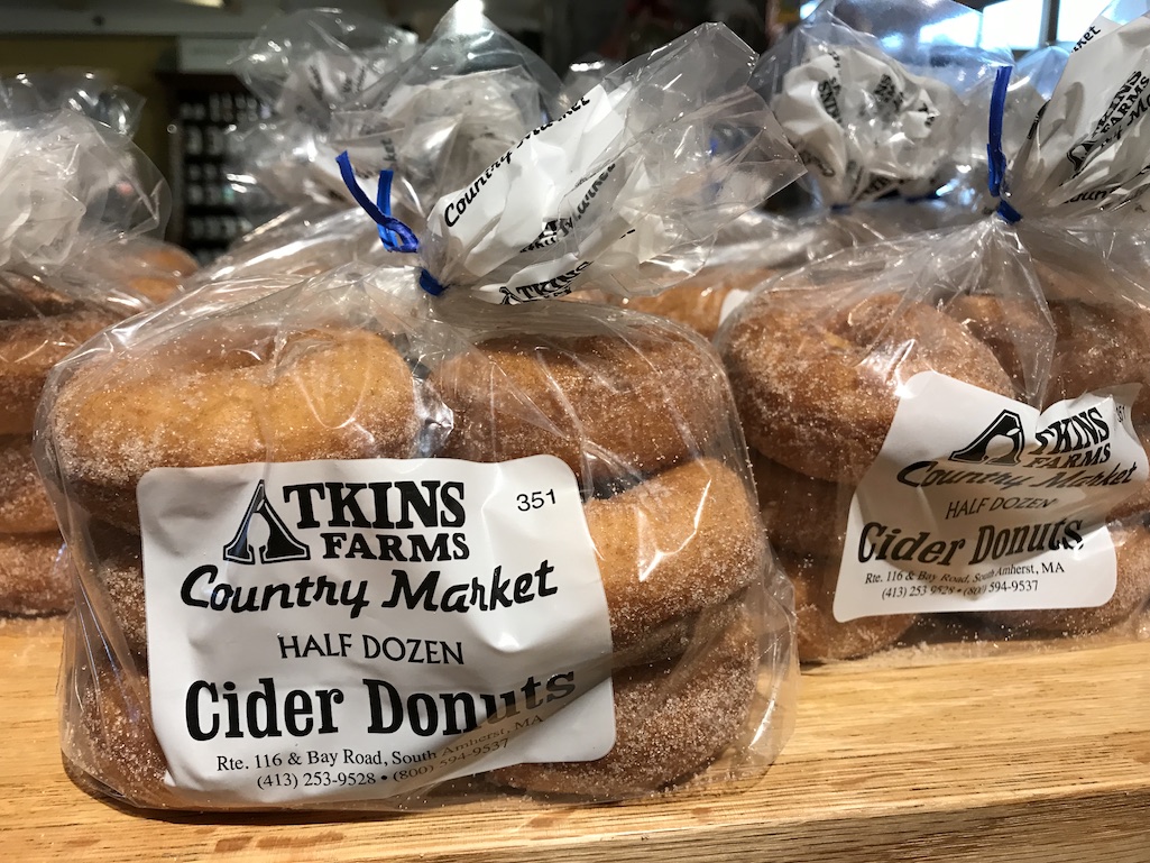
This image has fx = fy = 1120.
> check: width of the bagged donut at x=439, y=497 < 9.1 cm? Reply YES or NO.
NO.
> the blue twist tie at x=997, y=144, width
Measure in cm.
I'd estimate 0.4 cm.
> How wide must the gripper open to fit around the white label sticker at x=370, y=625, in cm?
roughly 10.4 cm
